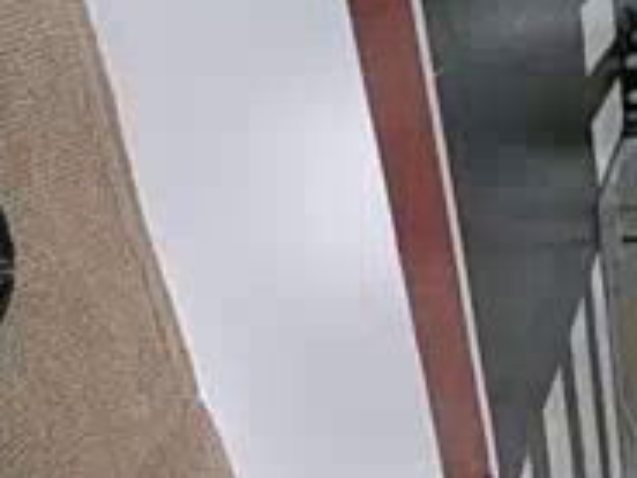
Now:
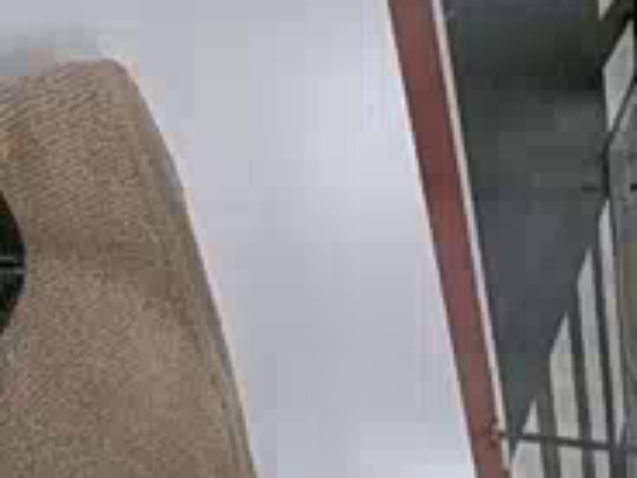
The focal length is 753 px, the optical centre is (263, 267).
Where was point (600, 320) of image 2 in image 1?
[594, 374]
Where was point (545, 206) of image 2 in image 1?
[535, 259]
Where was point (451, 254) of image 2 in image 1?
[442, 307]
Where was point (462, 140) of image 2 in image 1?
[451, 194]
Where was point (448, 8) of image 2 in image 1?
[437, 64]
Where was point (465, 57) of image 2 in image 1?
[454, 112]
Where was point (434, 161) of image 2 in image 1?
[423, 214]
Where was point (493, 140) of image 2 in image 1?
[482, 194]
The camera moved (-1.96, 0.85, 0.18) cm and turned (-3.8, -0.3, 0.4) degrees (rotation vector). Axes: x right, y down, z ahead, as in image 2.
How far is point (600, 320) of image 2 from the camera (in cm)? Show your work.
In image 1: (594, 374)
Lens distortion: small
Corrected for the turn = (594, 374) rotated by (3.8, 0.3, -0.4) degrees = (597, 321)
Shift in x = 597 − 600 = -3 px, too small to triangulate
Depth ≈ 518.6 cm
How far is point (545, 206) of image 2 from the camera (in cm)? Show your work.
In image 1: (535, 259)
Lens distortion: small
Corrected for the turn = (535, 259) rotated by (3.8, 0.3, -0.4) degrees = (540, 207)
Shift in x = 540 − 545 = -5 px, too small to triangulate
Depth ≈ 396.5 cm
